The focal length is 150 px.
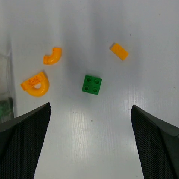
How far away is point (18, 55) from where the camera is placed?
0.930 feet

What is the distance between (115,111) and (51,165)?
0.573 feet

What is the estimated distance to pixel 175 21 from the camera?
0.275 metres

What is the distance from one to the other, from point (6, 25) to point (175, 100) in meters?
0.360

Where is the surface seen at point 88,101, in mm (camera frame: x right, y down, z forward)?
(-1, 23, 289)

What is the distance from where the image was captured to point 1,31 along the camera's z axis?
0.919 ft

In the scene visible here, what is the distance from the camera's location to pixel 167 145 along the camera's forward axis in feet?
0.232

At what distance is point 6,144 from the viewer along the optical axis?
8.0cm

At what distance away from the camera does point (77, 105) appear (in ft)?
0.952

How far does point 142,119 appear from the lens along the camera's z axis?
0.110 metres

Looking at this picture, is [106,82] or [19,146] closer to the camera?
[19,146]

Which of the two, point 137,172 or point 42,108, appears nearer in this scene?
point 42,108

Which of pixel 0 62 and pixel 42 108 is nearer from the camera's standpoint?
pixel 42 108

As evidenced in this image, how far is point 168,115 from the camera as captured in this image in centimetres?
29.0

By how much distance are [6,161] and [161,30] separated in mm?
311

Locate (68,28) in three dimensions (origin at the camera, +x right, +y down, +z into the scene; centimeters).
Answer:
(-4.0, -11.6, 27.8)

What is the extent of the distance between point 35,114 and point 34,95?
18.2 centimetres
